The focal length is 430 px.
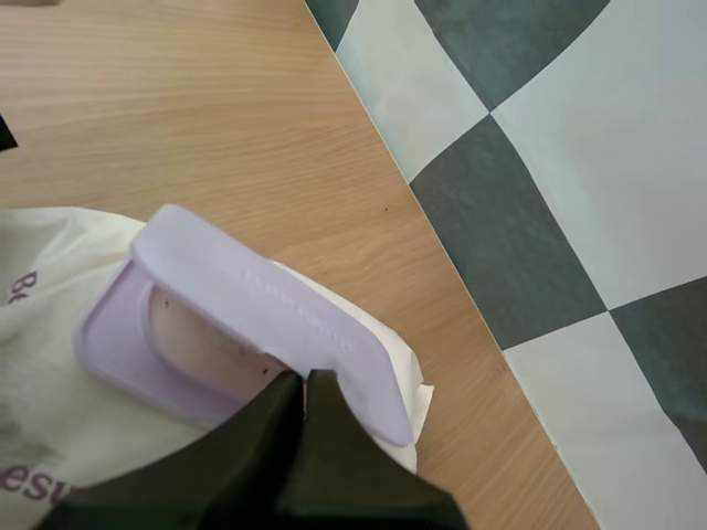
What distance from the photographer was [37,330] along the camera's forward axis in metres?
0.111

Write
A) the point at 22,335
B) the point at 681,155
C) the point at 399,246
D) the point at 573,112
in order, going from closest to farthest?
the point at 22,335 < the point at 681,155 < the point at 573,112 < the point at 399,246

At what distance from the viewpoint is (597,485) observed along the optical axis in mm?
300

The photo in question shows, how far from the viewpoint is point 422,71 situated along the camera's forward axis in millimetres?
321

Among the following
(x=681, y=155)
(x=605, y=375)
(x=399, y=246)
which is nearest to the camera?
(x=681, y=155)

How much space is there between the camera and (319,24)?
0.396 metres

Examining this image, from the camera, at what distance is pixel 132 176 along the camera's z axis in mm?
249

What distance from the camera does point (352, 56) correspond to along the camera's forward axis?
1.218ft

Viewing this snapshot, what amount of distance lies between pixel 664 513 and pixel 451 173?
0.872 ft

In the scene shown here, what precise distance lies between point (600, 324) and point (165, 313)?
0.265 meters

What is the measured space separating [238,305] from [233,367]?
0.77 inches

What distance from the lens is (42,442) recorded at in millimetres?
115

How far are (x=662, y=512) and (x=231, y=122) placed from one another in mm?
387

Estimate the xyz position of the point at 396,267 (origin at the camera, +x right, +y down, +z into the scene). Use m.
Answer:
(0.030, -0.001, 0.322)

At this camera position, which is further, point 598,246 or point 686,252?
point 598,246

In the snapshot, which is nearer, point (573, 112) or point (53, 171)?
point (53, 171)

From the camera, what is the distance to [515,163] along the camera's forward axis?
0.948 ft

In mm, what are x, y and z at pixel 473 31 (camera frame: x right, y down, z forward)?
(78, -159, 283)

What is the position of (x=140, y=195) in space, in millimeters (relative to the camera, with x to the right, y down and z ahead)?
(-124, -43, 246)

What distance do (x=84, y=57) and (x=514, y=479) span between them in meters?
0.394

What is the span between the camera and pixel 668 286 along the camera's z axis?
0.234 m

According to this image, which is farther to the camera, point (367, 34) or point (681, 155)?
point (367, 34)

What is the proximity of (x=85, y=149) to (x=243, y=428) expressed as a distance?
0.231 meters
